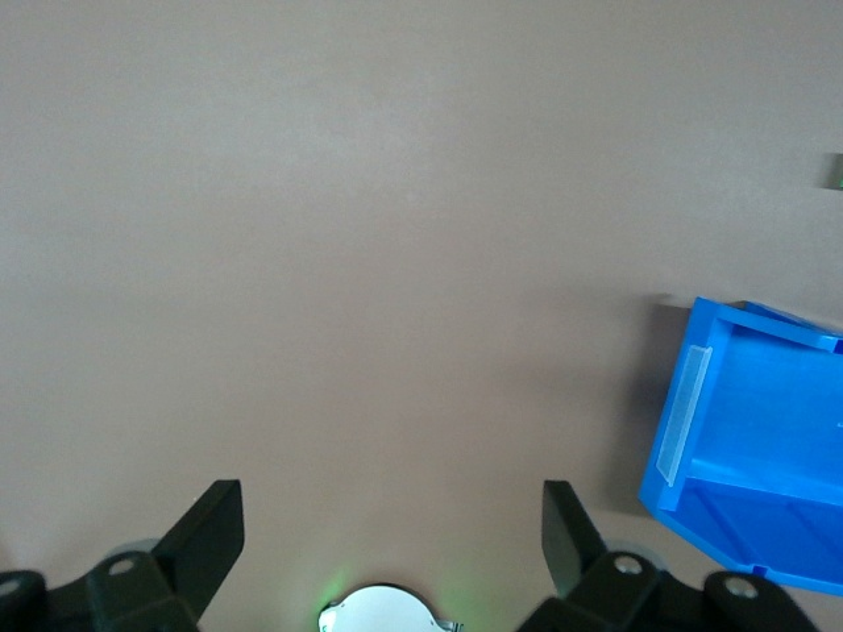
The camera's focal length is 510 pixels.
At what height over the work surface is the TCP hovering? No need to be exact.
446 mm
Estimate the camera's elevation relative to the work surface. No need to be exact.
590 mm
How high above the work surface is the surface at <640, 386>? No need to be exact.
0 mm
